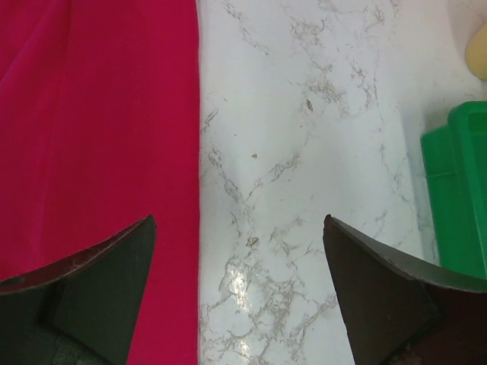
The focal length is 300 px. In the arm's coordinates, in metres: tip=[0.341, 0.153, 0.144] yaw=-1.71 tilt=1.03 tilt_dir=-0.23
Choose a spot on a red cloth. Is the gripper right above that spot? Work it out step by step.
Red cloth: at (100, 87)
Spot straight below the gripper: (217, 228)
Error right in the image ≈ -0.106 m
Error up in the image ≈ 0.122 m
Image right, in the arm's axes = (cos(yaw), sin(yaw)) = (cos(-1.71), sin(-1.71)) = (-0.139, -0.990)
Image up, in the arm's axes = (-sin(yaw), cos(yaw)) = (0.990, -0.139)
Move = error right × image right + error up × image up = -0.106 × (-0.139, -0.990) + 0.122 × (0.990, -0.139) = (0.136, 0.088) m
Goal = tip + move = (0.341, 0.153) + (0.136, 0.088) = (0.477, 0.241) m
Length of the move = √(0.136² + 0.088²) = 0.162 m
Lined up (within 0.02 m)? 0.162 ≥ 0.02, so no
